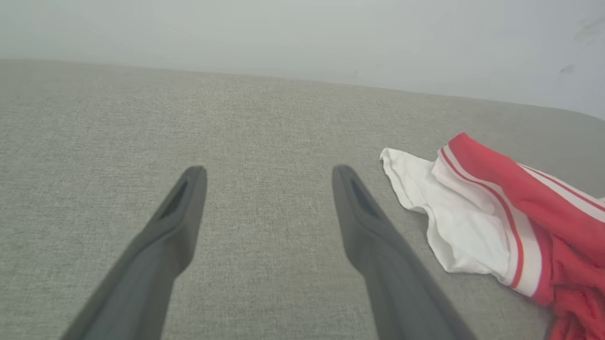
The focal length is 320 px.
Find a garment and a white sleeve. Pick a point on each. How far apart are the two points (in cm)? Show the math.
Garment: pixel (598, 256), depth ≈ 19.5 cm
White sleeve: pixel (466, 232), depth ≈ 23.6 cm
Offset in the image plane ≈ 6.7 cm
Depth offset = 23.6 − 19.5 = 4.1 cm
Total distance = √(offset in the image plane² + depth offset²) = √(6.7² + 4.1²) = 7.9 cm
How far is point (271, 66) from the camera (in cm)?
58.2
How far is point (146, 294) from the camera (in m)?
0.063
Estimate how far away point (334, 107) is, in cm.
38.1
